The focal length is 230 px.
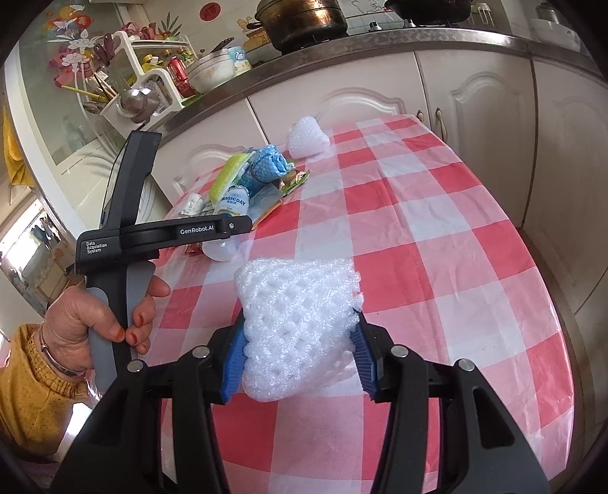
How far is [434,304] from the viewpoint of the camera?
14.3 cm

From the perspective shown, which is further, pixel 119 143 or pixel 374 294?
pixel 119 143

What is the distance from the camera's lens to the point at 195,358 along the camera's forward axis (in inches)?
2.80

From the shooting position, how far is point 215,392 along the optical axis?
6.2cm

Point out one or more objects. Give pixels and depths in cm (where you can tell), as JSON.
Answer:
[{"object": "white foam fruit net", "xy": [300, 323]}, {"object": "table", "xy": [456, 236], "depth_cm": 17.5}]

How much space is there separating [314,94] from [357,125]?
0.409 feet

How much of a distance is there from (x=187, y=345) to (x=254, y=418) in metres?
0.12

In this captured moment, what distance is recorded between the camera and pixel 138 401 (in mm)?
46

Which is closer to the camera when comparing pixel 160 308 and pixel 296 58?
pixel 160 308

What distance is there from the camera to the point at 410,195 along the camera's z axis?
23.8cm

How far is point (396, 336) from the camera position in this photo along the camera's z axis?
13.8cm

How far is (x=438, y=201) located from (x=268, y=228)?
20.1 cm

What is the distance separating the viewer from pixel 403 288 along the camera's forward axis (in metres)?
0.17

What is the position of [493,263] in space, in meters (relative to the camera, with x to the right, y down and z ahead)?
(0.155, 0.012, 0.139)

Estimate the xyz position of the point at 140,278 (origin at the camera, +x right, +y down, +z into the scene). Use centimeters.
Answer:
(-12.4, 2.3, 14.8)

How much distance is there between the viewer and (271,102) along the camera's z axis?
466 mm

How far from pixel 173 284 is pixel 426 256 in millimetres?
313

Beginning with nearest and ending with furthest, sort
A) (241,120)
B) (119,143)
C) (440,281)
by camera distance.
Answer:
(440,281), (241,120), (119,143)
